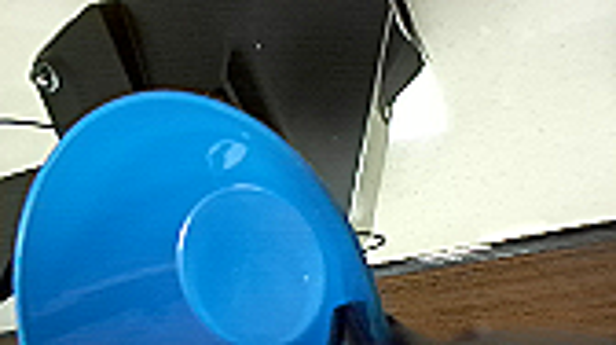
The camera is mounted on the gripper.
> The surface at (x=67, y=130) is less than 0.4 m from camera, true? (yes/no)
no
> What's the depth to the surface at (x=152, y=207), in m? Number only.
0.186
